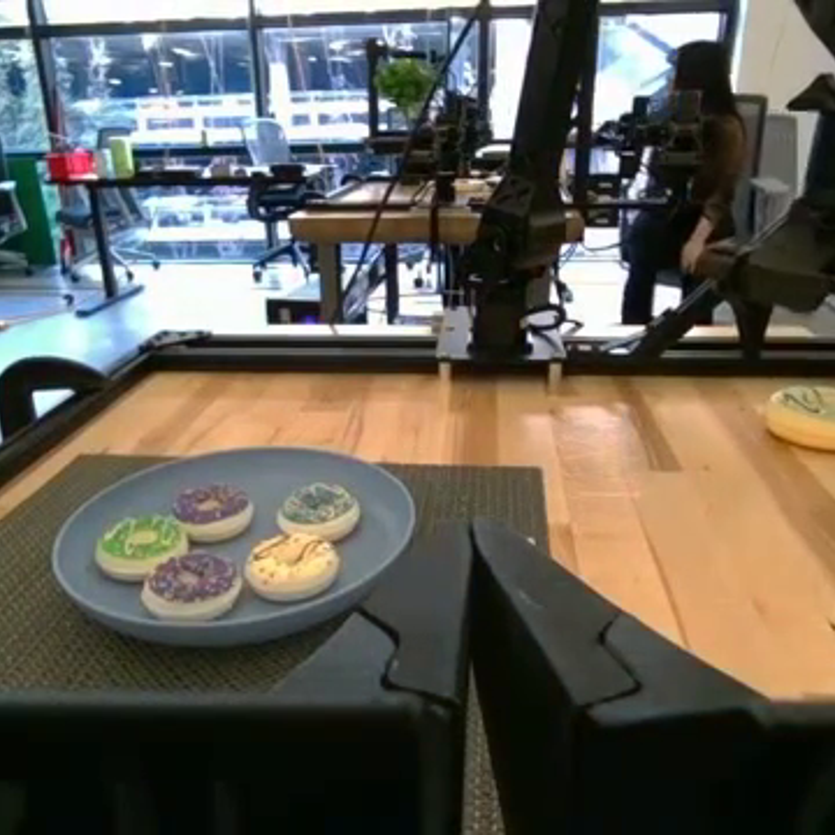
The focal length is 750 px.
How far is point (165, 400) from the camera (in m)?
0.707
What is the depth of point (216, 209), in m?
4.056
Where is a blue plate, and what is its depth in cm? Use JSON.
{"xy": [267, 472], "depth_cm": 50.8}
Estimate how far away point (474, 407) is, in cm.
66.9
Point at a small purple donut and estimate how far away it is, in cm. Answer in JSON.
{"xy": [205, 506], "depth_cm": 45.9}
